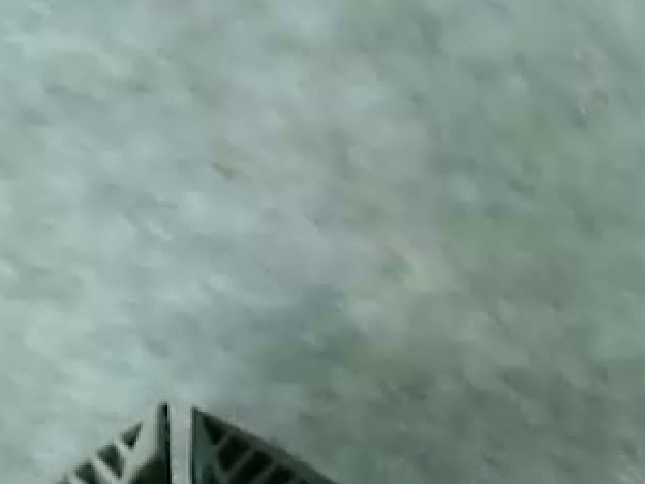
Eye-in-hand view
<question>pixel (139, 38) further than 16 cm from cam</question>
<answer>yes</answer>
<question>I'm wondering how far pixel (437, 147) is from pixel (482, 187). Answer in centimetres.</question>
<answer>1.2 cm</answer>
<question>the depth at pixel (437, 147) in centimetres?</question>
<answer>18.8 cm</answer>
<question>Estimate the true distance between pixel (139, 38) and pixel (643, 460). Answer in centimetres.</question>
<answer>13.0 cm</answer>
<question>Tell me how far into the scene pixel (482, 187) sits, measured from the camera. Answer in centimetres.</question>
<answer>18.4 cm</answer>
